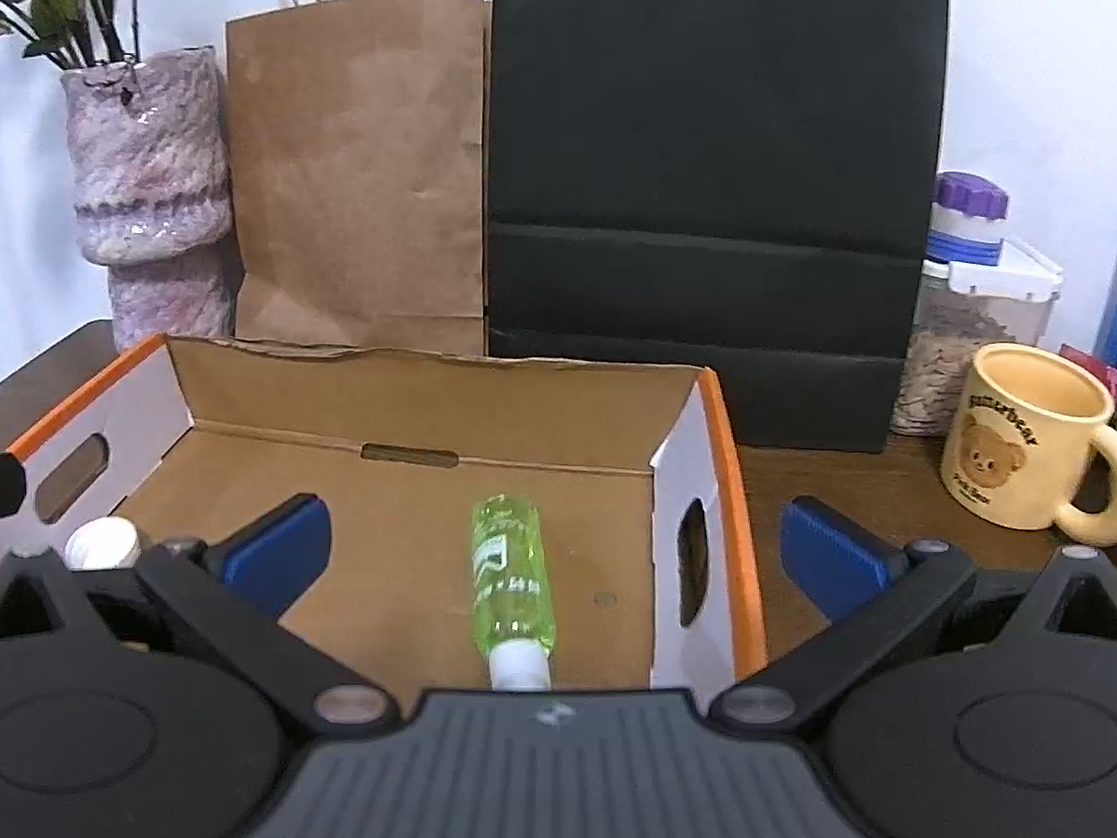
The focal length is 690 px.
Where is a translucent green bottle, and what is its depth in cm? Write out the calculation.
Pixel: (511, 596)
Opposite edges: (474, 593), (549, 592)
Size in the image = √((549 - 474)² + (593 - 592)²) = 75 px
Actual size ≈ 3.0 cm
Distance from the camera = focal length · actual size / size in the image = 690 · 3.0 / 75 = 27.6 cm
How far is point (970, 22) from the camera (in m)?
0.393
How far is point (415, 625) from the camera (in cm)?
27.9
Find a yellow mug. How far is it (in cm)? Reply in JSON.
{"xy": [1029, 419], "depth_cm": 30.3}
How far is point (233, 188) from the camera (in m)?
0.477
